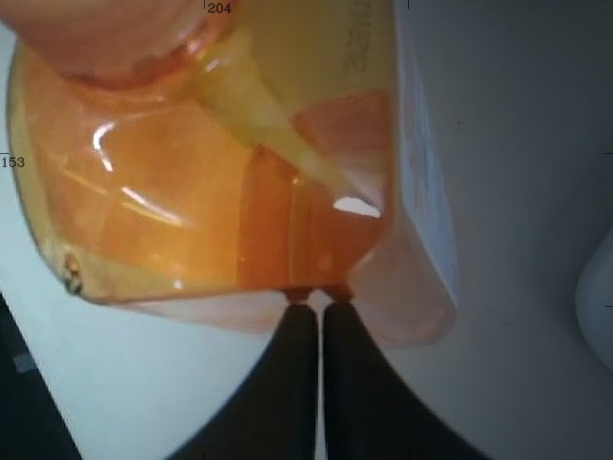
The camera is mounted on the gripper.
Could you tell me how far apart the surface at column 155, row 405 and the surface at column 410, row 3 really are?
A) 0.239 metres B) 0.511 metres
A)
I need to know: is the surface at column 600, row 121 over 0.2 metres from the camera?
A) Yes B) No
A)
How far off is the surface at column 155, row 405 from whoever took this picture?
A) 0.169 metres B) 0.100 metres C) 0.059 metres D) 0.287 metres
D)
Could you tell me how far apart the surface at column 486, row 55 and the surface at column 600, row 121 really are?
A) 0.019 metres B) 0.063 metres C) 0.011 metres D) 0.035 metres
B)
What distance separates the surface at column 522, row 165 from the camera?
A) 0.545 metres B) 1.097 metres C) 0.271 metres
C)
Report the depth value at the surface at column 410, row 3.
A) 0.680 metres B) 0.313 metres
B)
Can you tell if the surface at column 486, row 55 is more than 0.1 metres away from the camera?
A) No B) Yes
B)
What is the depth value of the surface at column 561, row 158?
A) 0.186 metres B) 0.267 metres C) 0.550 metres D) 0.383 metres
B)
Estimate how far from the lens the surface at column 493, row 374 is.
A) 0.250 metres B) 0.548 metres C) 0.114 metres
A)
